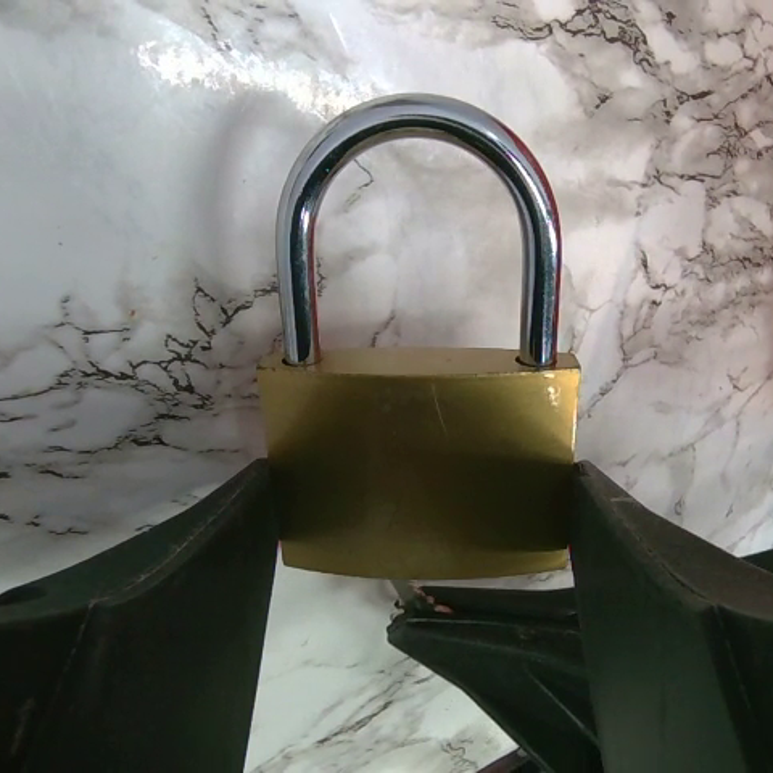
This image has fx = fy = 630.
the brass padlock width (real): 55 millimetres
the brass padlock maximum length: 98 millimetres
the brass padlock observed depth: 131 millimetres
